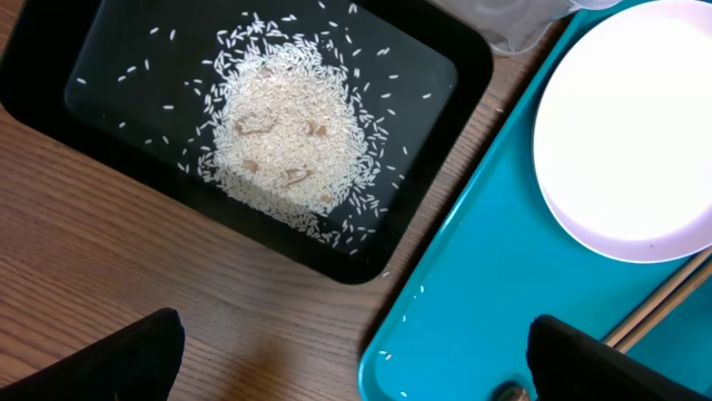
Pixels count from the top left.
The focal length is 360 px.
Q1. What distance along the pointing axis separates the jaws from the teal tray at (505, 271)? Measure in mm. Answer in a sentence.
A1. Counting only the direction the gripper points, the teal tray at (505, 271) is ahead of the jaw tips by 166 millimetres.

Q2. Range to the big white plate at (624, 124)? Measure in mm. Answer in a sentence.
A2. Along the camera's viewing axis, the big white plate is 270 millimetres out.

Q3. Give the up/down error between the gripper's forward axis and the big white plate, measured in the wrist camera view. Measure in mm. Answer in a sentence.
A3. Seen from the wrist camera, the big white plate sits off the gripper axis vertically, at 6 millimetres up.

Q4. How far in front of the end effector tip, along its axis, is the black tray at (46, 45)? Measure in mm. Answer in a sentence.
A4. The approach-axis offset between the TCP and the black tray at (46, 45) is 179 millimetres.

Q5. Is the target, the black tray at (46, 45), left or right of where the fingers are? Answer in a sentence.
A5. To reach the black tray at (46, 45), the hand has to go left.

Q6. Would you say the teal tray at (505, 271) is left or right of the gripper? Answer in a sentence.
A6. Relative to the gripper, the teal tray at (505, 271) is on the right.

Q7. Could you tell me how far to the left or right the big white plate is from the fingers? Measure in mm. Answer in a sentence.
A7. The side-to-side move that centers the gripper on the big white plate is 202 millimetres right.

